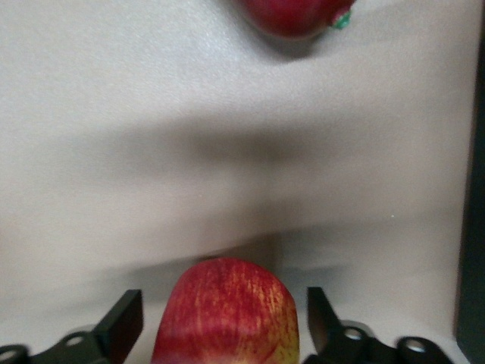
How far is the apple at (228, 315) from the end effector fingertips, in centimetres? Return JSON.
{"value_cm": 4.8}
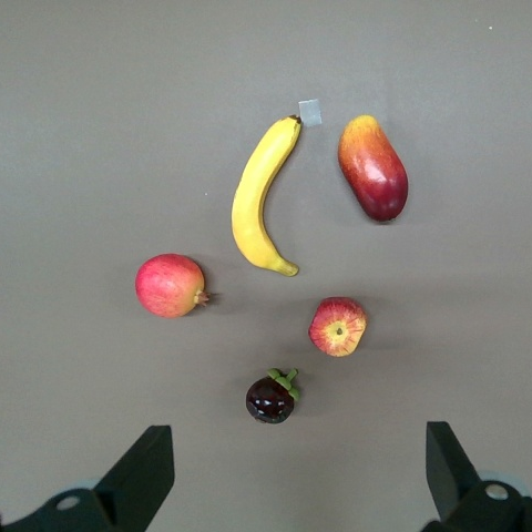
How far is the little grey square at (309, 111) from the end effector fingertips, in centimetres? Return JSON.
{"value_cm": 43.2}
